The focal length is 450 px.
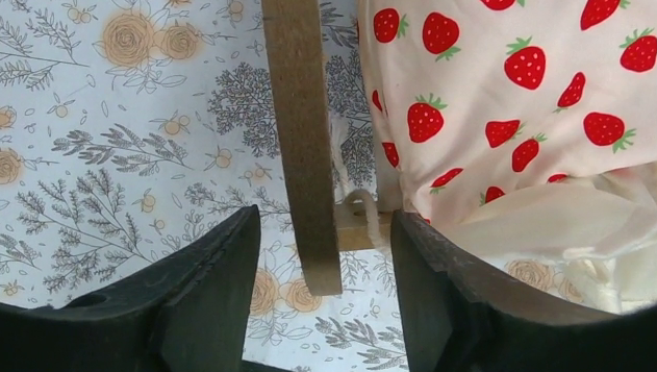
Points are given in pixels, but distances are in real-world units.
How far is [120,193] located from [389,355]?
0.247m

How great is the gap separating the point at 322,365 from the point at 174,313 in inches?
12.16

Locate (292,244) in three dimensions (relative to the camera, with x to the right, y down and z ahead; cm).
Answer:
(-2.9, 4.5, 35.3)

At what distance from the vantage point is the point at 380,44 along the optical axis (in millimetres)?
198

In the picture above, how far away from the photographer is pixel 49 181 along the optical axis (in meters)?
0.352

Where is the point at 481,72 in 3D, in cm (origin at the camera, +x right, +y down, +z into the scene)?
(6.2, -4.6, 18.0)

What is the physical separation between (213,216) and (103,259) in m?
0.094

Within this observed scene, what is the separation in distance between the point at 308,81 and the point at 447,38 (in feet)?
0.337

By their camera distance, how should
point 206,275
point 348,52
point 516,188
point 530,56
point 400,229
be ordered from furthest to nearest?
point 348,52 → point 516,188 → point 530,56 → point 400,229 → point 206,275

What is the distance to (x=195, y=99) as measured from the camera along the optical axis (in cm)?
34.7

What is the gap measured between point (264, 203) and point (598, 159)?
22.8cm

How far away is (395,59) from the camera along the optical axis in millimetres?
193

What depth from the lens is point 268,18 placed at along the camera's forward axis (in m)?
0.095

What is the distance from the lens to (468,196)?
0.700 ft

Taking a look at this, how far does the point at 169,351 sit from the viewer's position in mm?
72

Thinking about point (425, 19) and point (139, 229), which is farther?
point (139, 229)

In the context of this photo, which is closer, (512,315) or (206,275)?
(512,315)

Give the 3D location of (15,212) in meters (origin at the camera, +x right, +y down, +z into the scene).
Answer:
(-0.248, 0.020, 0.353)

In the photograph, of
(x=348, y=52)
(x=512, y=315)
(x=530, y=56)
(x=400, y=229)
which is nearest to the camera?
(x=512, y=315)

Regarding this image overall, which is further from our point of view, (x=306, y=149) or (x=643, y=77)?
(x=643, y=77)

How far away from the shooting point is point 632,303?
217mm

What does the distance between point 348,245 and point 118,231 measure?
0.730 ft

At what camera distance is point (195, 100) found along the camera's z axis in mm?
347
